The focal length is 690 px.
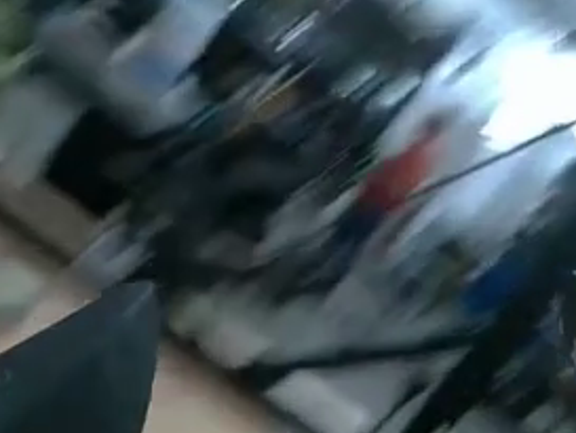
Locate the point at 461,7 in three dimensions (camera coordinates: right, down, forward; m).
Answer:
(0.616, -0.743, 2.389)

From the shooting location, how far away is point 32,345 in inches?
3.22

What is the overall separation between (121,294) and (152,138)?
1.01m

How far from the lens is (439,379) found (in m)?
0.82

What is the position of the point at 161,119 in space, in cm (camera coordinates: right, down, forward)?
(-20.6, -15.9, 111.0)

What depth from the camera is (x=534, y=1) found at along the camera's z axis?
2.39 metres

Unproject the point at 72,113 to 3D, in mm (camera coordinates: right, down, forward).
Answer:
(-339, -163, 1071)

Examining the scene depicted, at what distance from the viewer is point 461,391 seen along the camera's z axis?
2.628 ft

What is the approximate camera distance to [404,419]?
2.705ft

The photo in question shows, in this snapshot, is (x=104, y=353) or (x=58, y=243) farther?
(x=58, y=243)

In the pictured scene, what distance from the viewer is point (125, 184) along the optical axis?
109.5cm

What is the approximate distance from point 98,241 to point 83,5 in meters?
0.57

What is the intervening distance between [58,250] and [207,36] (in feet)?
2.27

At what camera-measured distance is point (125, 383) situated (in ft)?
0.30

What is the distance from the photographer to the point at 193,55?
1.32 metres

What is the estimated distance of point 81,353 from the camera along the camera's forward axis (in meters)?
0.08

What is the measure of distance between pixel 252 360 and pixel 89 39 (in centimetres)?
74.6

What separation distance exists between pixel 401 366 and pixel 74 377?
750 mm

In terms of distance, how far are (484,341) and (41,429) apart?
77.6 cm
